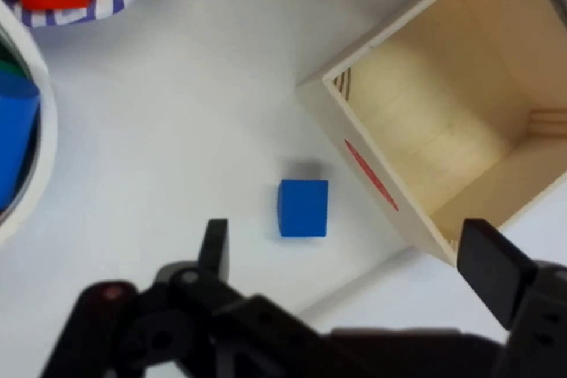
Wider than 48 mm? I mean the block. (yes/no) no
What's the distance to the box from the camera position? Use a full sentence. The picture puts the box at a depth of 291 mm.
